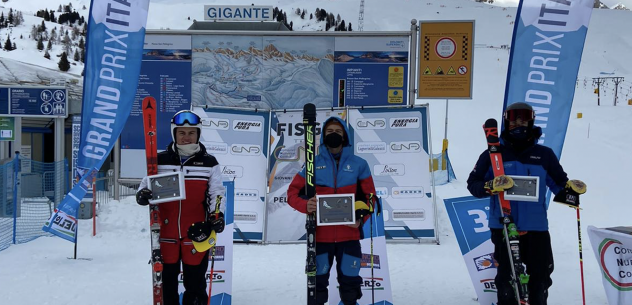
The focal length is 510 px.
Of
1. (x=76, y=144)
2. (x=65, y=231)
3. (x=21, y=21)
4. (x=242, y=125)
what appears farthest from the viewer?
(x=21, y=21)

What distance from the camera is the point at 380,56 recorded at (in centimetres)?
889

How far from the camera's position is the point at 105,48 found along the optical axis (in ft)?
20.9

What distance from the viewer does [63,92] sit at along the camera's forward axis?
11.8 meters

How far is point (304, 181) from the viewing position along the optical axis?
428 cm

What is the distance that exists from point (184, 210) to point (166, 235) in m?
0.23

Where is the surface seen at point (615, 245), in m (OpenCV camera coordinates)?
(2.55, 0.79, 4.37)

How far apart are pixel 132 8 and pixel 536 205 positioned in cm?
519

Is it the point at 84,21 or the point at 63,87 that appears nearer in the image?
the point at 63,87

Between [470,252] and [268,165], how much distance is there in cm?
417

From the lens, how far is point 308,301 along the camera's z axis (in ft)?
13.2

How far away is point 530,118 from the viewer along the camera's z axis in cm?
404

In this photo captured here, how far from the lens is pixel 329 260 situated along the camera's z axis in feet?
13.9

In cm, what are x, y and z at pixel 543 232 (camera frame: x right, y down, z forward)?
(178, 62, 401)

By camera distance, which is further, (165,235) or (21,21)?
(21,21)

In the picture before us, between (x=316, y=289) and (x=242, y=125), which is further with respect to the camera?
(x=242, y=125)

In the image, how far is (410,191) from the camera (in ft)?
27.5

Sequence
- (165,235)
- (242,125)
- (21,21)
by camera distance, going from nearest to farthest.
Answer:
(165,235)
(242,125)
(21,21)

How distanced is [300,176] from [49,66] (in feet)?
152

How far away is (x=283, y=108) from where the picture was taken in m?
8.87

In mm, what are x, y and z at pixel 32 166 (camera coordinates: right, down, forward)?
(-7580, 374, 13711)

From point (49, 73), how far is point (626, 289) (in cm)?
1860

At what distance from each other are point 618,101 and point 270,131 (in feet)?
116
